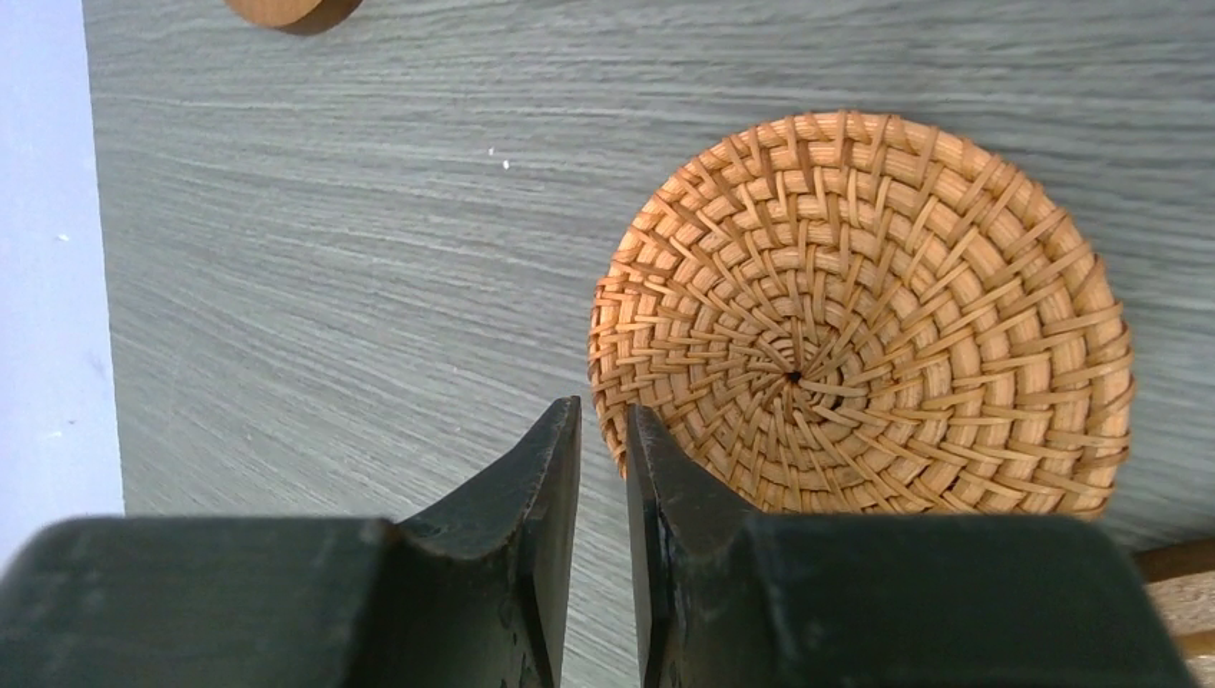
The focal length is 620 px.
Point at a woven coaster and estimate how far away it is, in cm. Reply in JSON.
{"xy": [858, 323], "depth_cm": 12.0}
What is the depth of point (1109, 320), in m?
0.10
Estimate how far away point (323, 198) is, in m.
0.22
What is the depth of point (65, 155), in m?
0.36
